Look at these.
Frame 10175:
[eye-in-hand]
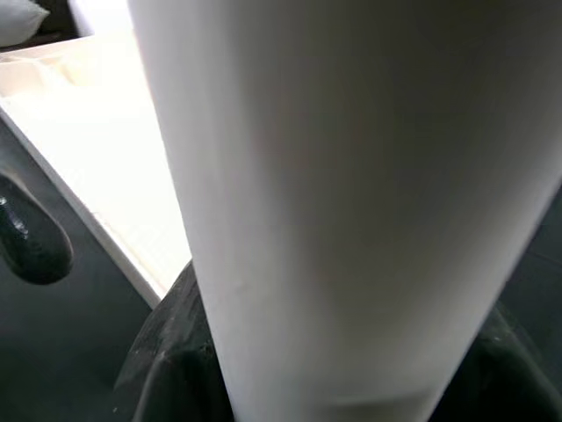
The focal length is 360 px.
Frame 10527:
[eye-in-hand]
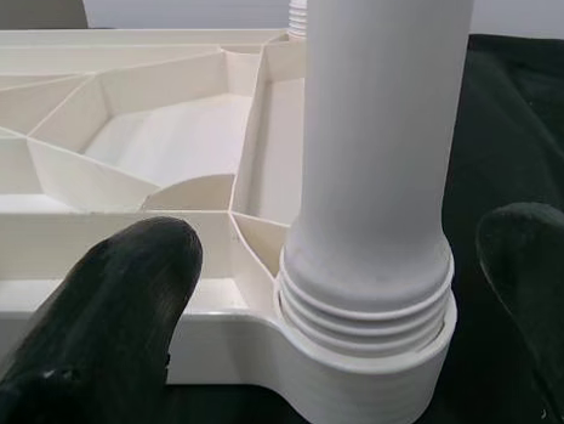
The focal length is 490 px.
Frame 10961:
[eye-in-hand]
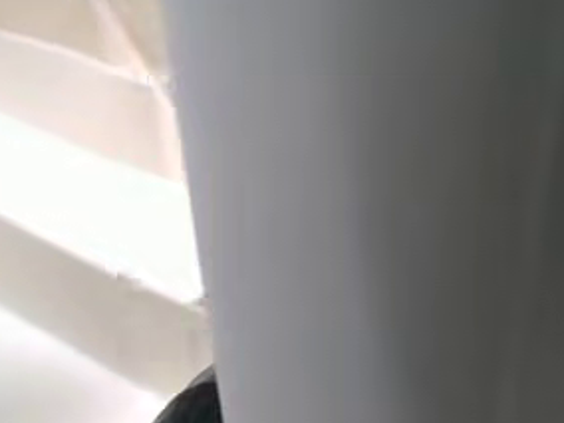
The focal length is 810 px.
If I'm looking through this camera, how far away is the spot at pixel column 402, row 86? I'd estimate 4.8 cm.
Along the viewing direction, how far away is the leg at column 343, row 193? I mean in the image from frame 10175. About 5.0 cm.
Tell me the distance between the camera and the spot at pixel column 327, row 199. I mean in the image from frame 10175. Roughly 5.1 cm from the viewpoint.
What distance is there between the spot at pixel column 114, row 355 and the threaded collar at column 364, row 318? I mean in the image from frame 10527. 6.5 cm or so.
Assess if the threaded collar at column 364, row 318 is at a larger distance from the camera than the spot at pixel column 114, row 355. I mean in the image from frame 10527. yes
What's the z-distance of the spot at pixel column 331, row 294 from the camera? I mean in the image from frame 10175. 5.8 cm, roughly.
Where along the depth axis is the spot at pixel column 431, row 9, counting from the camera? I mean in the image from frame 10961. Its depth is about 4.6 cm.
